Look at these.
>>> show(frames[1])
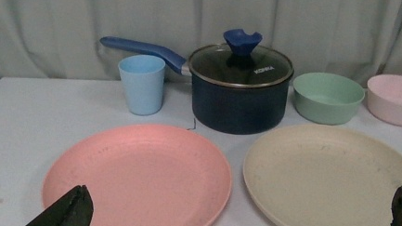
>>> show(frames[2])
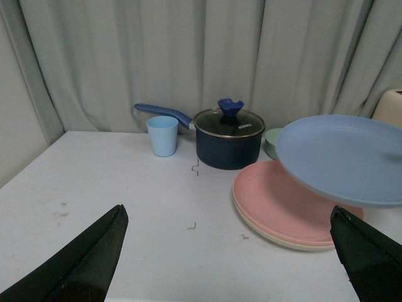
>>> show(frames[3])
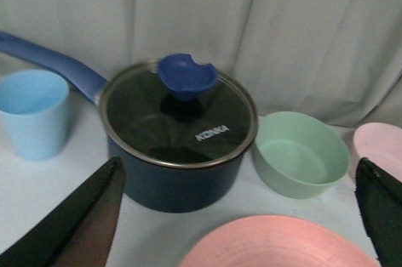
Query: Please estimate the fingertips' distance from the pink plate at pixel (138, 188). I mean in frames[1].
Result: 15.3 inches
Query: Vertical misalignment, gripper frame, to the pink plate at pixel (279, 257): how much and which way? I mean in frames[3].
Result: down 9.3 inches
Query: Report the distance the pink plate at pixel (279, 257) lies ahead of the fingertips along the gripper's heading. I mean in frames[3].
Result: 4.9 inches
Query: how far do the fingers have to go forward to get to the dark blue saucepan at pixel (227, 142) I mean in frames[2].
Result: 15.7 inches
